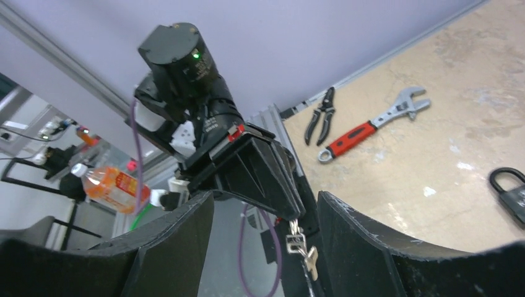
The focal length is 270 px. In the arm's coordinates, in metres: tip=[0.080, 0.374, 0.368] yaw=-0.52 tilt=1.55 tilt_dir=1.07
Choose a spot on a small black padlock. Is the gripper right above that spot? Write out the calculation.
Small black padlock: at (509, 194)
Where the gripper would land: below the image
Error right in the image: about 0.204 m
Error up in the image: about 0.120 m
Image right, in the arm's axes = (cos(yaw), sin(yaw)) = (cos(-0.52), sin(-0.52)) = (0.868, -0.497)
Image up, in the arm's axes = (-sin(yaw), cos(yaw)) = (0.497, 0.868)
Move = error right * image right + error up * image up = 0.204 * (0.868, -0.497) + 0.120 * (0.497, 0.868) = (0.237, 0.003) m
Goal = tip + move = (0.080, 0.374) + (0.237, 0.003) = (0.317, 0.377) m
Length of the move = sqrt(0.237^2 + 0.003^2) = 0.237 m
Lined up (within 0.02 m)? 0.237 >= 0.02, so no
